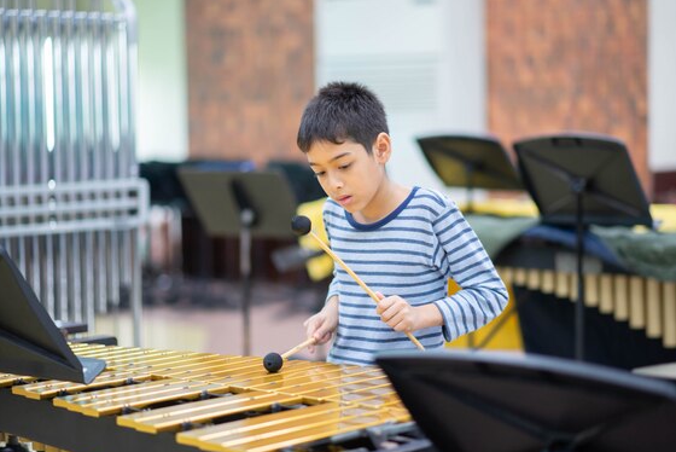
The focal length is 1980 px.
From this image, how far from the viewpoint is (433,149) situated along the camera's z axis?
9.90 m

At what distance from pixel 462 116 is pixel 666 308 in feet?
23.2

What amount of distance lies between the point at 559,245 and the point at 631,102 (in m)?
5.29

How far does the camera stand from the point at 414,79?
15958mm

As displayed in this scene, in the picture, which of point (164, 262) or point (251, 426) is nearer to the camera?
point (251, 426)

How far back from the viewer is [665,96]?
13.9 meters

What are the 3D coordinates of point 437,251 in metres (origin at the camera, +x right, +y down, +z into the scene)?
(0.26, 0.07, 5.18)

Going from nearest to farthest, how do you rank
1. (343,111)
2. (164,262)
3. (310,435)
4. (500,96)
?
(310,435) < (343,111) < (500,96) < (164,262)

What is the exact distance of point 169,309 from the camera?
15.7 meters

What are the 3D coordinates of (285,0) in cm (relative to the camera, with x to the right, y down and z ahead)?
(-47, -200, 1754)

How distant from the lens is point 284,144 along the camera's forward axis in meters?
17.7

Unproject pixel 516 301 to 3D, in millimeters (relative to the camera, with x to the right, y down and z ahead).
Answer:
(894, 379, 9927)

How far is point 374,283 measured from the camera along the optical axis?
5225 millimetres

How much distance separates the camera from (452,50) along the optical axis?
51.1 ft

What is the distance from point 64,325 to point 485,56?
9.60 metres

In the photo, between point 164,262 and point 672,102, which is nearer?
point 672,102

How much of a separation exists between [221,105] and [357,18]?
94.6 inches

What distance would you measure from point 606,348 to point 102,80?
276cm

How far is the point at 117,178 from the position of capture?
914 cm

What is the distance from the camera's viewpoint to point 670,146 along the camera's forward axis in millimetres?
13994

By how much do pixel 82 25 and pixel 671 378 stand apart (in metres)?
5.03

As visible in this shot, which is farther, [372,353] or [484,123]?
[484,123]

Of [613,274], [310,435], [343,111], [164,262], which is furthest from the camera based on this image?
[164,262]
